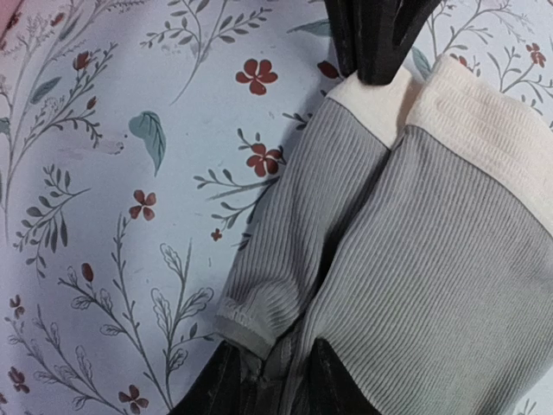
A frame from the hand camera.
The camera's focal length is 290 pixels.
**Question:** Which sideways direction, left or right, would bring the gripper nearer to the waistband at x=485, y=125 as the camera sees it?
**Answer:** Right

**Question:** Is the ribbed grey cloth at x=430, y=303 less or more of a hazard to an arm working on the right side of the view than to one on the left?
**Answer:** More

